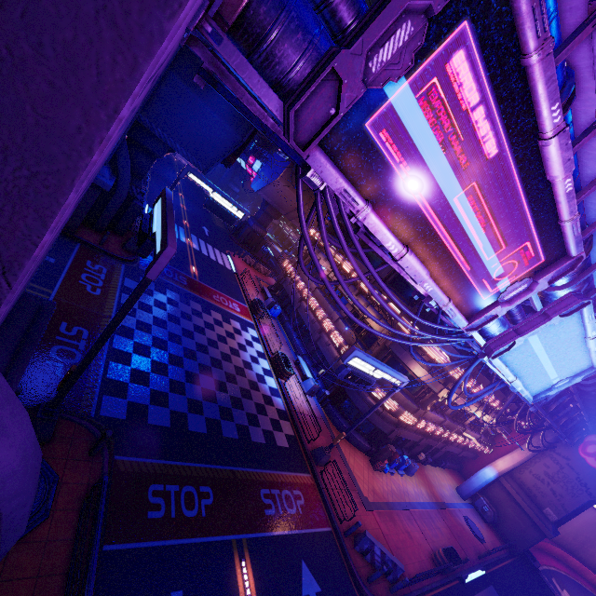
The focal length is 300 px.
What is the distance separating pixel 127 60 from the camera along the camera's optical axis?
2.02m

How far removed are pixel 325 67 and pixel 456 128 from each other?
2.22 meters

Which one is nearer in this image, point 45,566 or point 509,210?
point 509,210

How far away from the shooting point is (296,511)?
13820mm

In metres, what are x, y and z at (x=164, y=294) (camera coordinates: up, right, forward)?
(0.22, -8.99, 20.05)

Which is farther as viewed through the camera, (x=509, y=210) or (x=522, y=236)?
(x=522, y=236)

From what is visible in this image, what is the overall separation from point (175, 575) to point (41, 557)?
3.64 metres

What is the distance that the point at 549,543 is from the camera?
34.5 m

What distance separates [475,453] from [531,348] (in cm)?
3207

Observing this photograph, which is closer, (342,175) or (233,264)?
(342,175)

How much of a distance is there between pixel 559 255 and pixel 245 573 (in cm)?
1338

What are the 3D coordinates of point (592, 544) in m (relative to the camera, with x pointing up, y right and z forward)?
(-30.76, 36.81, 37.22)

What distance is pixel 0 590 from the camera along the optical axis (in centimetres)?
633

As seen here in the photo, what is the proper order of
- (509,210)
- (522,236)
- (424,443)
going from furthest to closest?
1. (424,443)
2. (522,236)
3. (509,210)

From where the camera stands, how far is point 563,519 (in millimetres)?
28500

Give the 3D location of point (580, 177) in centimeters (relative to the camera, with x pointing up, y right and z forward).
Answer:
(300, 703, 741)

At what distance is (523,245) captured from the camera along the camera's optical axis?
6359mm

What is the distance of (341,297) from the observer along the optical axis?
27.8 m

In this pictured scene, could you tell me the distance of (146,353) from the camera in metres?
14.8

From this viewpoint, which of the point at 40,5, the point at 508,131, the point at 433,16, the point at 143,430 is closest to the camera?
the point at 40,5

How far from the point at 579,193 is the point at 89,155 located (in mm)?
9159

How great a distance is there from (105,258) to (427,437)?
93.4 feet

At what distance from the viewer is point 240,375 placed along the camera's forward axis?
1908 cm
